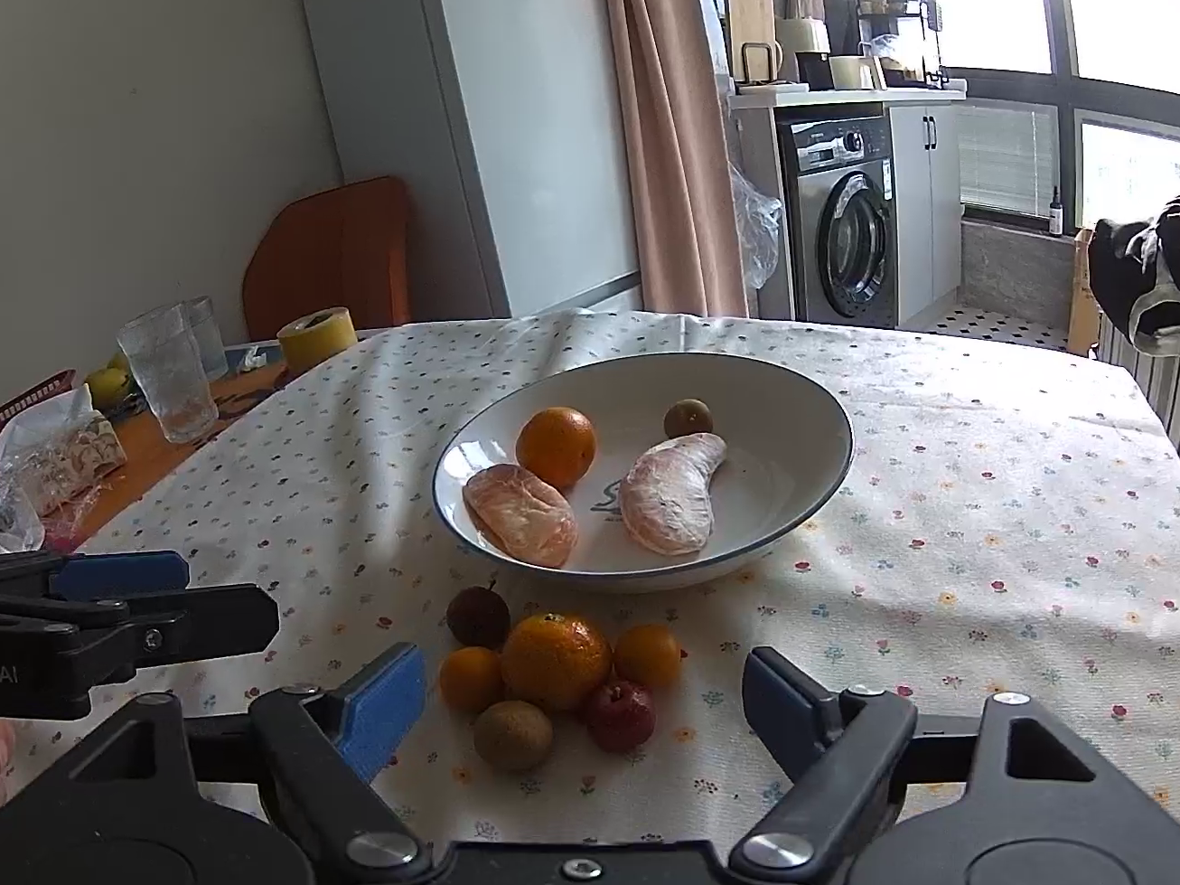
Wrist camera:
**If you swept your gaze across the photo from one side edge to the other, which edge, left or right, should you start from to reach the white plate @ <819, 404> as early as possible?**
right

**Which way should the camera pan to push the white plate @ <819, 404> out of the frame as quickly as possible: left or right?**
left

